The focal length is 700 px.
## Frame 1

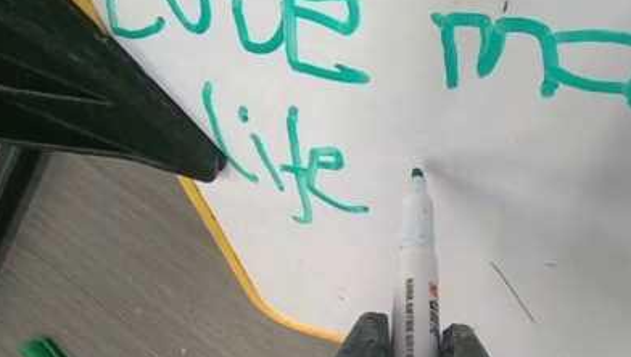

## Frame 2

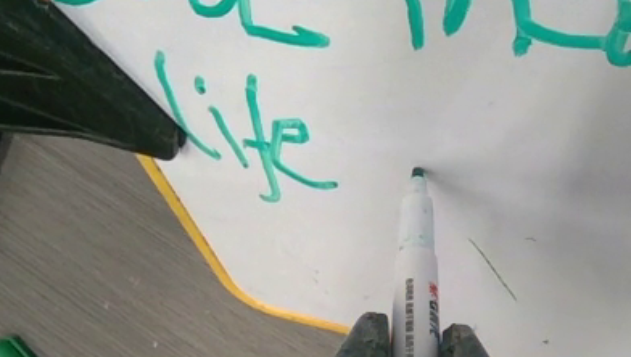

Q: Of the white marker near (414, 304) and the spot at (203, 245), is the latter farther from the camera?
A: yes
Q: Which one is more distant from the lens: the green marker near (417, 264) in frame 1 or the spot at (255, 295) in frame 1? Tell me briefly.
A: The spot at (255, 295) in frame 1, I'd say.
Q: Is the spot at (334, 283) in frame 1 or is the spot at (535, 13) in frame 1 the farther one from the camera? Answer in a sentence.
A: The spot at (334, 283) in frame 1 is more distant.
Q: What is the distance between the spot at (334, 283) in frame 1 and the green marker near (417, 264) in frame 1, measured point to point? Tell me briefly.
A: ~0.129 meters
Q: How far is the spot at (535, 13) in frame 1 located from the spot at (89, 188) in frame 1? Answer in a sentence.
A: The distance is about 0.312 meters.
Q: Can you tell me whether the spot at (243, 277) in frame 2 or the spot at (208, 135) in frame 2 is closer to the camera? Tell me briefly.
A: The spot at (208, 135) in frame 2.
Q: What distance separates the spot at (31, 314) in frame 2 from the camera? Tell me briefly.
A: Looks like 0.397 meters.
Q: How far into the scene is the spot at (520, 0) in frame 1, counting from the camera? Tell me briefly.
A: Depth: 0.142 meters.
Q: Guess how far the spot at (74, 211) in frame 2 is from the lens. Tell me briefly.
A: Approximately 0.383 meters.
